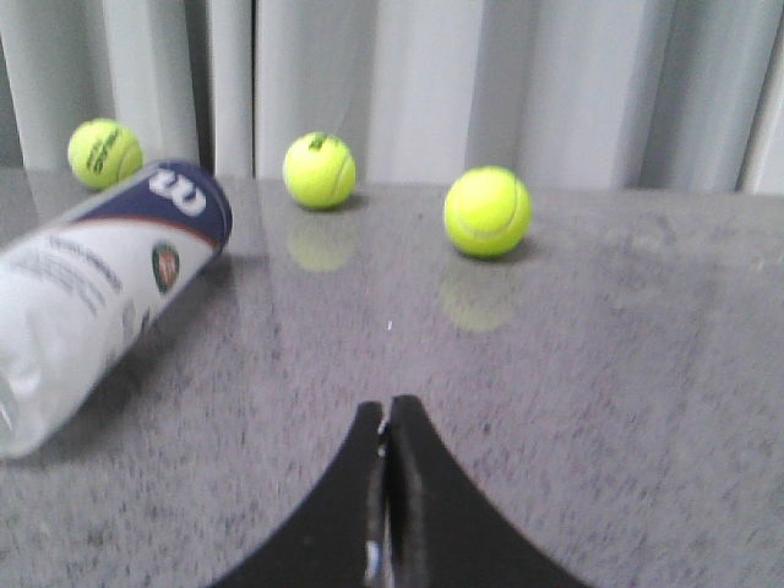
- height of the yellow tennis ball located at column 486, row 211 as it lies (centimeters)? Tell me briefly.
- Its top is 6.4 centimetres up.
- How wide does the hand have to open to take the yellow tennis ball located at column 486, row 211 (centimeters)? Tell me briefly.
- Roughly 6.5 centimetres.
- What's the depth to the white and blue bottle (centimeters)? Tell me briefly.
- 27.2 centimetres.
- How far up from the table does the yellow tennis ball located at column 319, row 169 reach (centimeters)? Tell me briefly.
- It stands 6.4 centimetres high.
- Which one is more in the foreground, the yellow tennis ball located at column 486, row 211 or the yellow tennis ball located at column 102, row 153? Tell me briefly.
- Should be the yellow tennis ball located at column 486, row 211.
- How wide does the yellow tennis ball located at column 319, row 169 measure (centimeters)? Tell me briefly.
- roughly 6.6 centimetres
